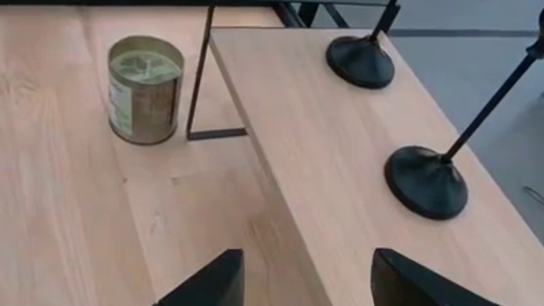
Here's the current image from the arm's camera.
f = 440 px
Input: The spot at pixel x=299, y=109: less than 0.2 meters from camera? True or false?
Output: False.
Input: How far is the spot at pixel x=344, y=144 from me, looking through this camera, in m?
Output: About 0.363 meters.
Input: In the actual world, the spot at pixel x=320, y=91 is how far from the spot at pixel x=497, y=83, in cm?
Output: About 247.3 centimeters.
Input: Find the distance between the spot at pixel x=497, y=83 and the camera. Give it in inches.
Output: About 99.6 inches.
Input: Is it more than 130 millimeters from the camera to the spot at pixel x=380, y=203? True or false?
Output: True.
